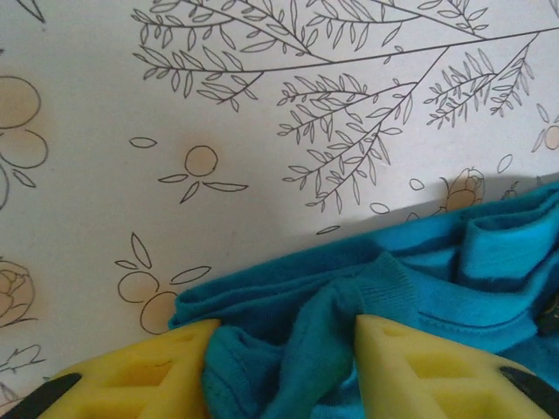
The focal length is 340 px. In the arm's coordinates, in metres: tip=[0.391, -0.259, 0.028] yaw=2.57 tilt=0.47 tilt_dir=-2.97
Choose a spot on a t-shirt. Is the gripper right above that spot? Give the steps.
T-shirt: pixel (419, 271)
Spot straight below the gripper: (289, 334)
Offset right in the picture ≈ 0.045 m
Offset up in the picture ≈ 0.012 m
Picture right, in the arm's axes = (cos(yaw), sin(yaw)) = (cos(2.57), sin(2.57)) = (-0.841, 0.541)
Picture up, in the arm's axes = (-sin(yaw), cos(yaw)) = (-0.541, -0.841)
Move = offset right × picture right + offset up × picture up = 0.045 × (-0.841, 0.541) + 0.012 × (-0.541, -0.841) = (-0.044, 0.014) m
Target = tip + move = (0.391, -0.259) + (-0.044, 0.014) = (0.347, -0.245) m
Length of the move = √((-0.044)² + 0.014²) = 0.046 m
Lined up (within 0.02 m)? 0.046 ≥ 0.02, so no
